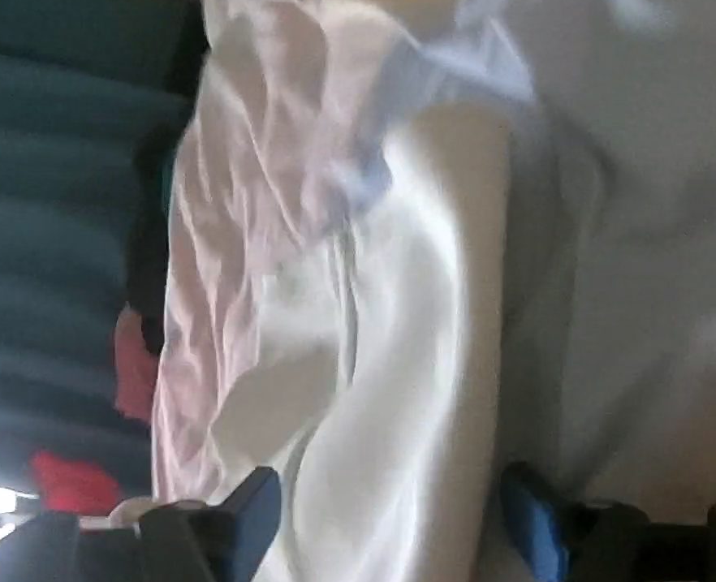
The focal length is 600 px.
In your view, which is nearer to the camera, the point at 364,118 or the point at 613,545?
the point at 613,545

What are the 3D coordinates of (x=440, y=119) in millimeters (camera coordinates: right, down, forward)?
(21, -45, 154)

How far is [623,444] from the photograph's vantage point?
0.127 meters

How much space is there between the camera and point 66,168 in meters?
1.435

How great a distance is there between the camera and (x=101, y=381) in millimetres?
1496

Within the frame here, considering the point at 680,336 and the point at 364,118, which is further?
the point at 364,118

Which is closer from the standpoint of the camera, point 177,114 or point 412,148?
point 412,148

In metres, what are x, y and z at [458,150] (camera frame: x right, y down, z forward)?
(0.025, -0.036, 0.148)

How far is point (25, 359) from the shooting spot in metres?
1.414

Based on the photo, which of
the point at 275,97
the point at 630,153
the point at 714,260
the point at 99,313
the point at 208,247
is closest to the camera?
the point at 714,260

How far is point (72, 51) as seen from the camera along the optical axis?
1.419m

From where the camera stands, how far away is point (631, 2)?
0.489 feet

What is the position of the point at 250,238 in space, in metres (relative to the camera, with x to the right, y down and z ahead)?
(-0.076, -0.038, 0.421)

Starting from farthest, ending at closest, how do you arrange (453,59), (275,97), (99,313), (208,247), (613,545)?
(99,313), (208,247), (275,97), (453,59), (613,545)

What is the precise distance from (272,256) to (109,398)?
4.288 feet

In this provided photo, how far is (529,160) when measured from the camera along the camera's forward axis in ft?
0.542

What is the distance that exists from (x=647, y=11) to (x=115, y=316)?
61.26 inches

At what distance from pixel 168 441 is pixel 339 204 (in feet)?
1.069

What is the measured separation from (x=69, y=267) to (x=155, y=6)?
0.754m

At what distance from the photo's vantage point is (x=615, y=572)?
7.0cm

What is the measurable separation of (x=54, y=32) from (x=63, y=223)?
0.533 m

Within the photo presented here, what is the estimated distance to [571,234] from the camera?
151 mm

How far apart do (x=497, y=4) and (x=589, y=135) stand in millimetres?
87
